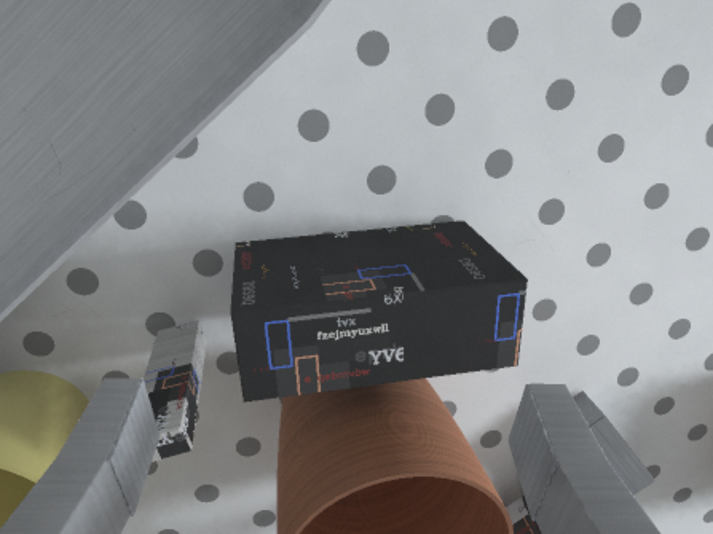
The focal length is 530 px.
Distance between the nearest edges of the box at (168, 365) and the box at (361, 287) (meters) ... 0.022 metres
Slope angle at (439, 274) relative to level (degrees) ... 90 degrees
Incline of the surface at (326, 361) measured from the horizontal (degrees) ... 0 degrees
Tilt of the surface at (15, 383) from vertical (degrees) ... 16 degrees
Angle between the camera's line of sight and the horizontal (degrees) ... 63 degrees
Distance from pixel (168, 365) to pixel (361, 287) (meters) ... 0.093 metres
